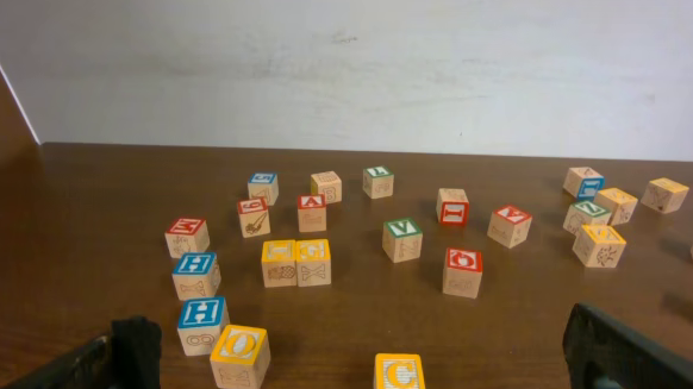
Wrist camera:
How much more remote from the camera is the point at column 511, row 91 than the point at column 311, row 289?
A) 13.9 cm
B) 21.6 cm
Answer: B
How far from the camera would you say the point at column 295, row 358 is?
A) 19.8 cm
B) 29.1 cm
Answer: B
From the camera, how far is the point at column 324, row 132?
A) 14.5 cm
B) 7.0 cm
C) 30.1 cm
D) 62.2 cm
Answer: D
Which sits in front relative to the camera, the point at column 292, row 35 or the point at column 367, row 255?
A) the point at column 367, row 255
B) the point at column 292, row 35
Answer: A
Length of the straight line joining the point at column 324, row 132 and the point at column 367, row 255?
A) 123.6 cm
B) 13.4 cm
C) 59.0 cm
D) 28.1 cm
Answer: D
